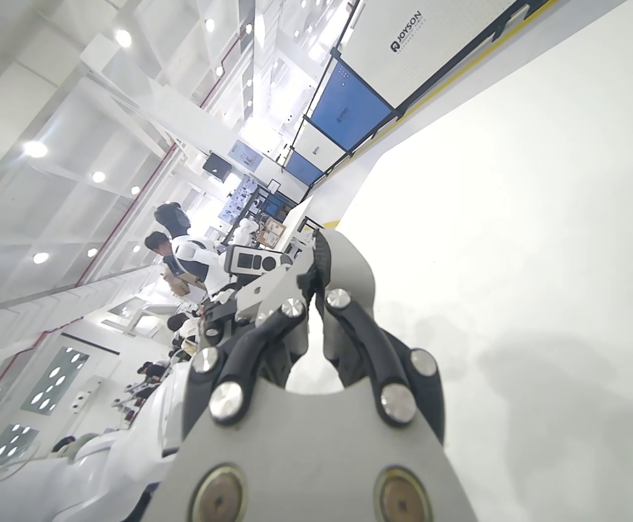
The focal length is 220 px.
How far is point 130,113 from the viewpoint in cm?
322.7

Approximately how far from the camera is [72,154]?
9.707 feet

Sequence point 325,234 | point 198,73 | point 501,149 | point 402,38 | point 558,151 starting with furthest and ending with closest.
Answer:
point 198,73 > point 402,38 > point 501,149 > point 558,151 > point 325,234

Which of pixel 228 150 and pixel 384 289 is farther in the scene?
pixel 228 150

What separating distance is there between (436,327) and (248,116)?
5.729 m

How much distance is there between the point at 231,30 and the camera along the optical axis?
3738 mm

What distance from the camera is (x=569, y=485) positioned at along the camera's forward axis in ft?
0.346

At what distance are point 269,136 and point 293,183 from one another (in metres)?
1.506

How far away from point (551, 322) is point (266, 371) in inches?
7.13

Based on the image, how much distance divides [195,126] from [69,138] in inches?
57.99

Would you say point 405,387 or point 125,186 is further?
point 125,186

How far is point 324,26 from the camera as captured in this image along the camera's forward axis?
165.63 inches

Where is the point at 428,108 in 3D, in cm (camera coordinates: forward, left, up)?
(218.5, -96.8, 136.2)

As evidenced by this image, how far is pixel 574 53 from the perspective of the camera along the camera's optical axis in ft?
0.798

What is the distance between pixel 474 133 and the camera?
1.040 feet

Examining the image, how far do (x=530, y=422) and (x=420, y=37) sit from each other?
280.6cm

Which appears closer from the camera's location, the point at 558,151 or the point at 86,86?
the point at 558,151

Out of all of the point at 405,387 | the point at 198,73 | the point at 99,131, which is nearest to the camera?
the point at 405,387

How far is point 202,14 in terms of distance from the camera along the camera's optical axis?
3.202m

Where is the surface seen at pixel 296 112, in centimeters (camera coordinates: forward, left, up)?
(484.4, 74.3, 293.5)

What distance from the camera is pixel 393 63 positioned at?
2262mm

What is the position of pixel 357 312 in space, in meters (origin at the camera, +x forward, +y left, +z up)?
(0.082, -0.010, -0.025)

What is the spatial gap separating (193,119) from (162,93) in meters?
0.432
